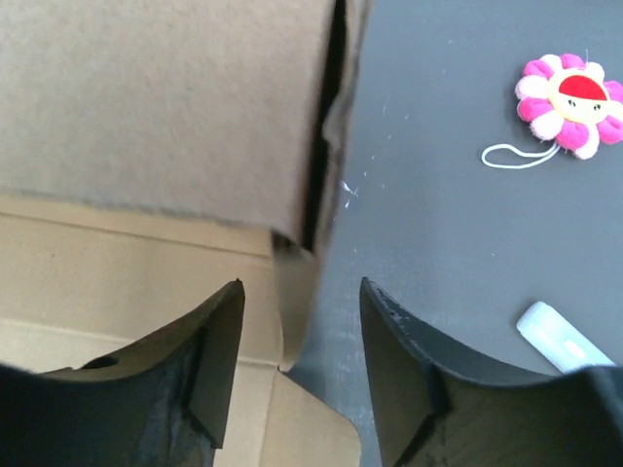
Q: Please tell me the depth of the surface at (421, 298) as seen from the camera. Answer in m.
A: It's 0.222 m away.
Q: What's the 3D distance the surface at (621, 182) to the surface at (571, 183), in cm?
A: It's about 3.3 cm.
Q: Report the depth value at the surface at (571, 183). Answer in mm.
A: Somewhere near 239 mm.
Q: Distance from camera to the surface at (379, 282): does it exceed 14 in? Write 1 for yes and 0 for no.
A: 0
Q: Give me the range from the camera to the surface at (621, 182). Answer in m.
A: 0.240 m, roughly.
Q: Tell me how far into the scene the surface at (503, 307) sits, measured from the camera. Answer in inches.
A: 8.8 in or so.
